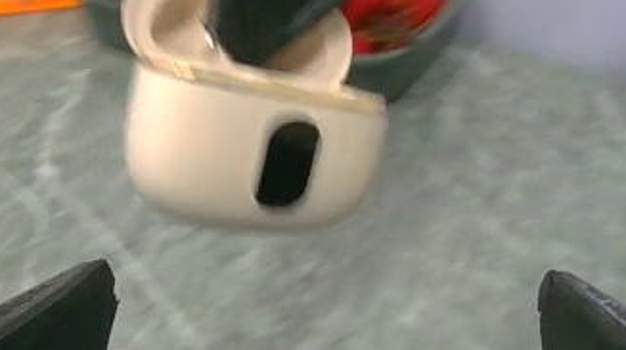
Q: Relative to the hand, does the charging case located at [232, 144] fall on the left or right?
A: left
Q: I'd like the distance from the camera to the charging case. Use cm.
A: 13.4 cm
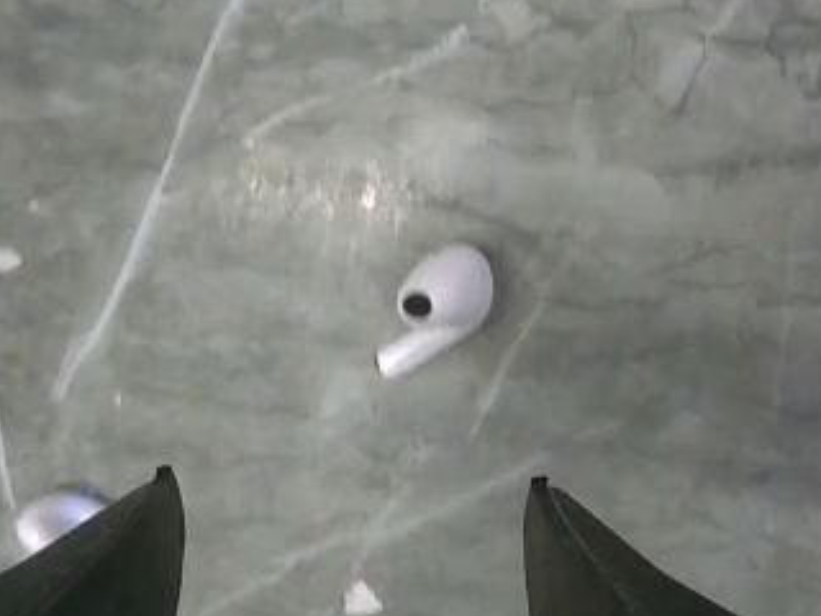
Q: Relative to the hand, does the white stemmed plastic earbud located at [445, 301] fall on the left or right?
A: right
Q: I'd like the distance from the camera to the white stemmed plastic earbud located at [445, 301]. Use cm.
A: 17.5 cm
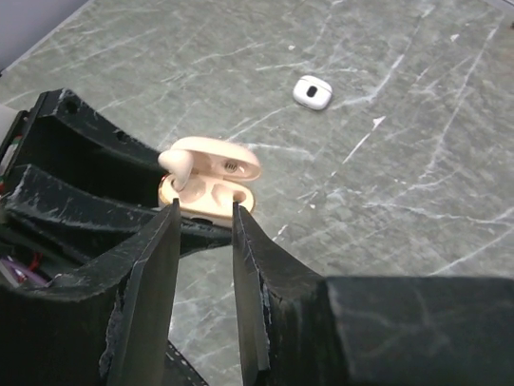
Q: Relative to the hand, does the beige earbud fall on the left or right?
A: left
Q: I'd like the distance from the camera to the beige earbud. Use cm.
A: 19.4 cm
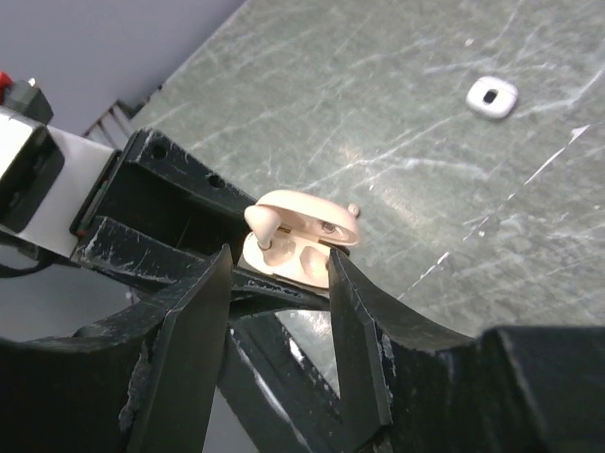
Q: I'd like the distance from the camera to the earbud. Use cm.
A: 18.3 cm
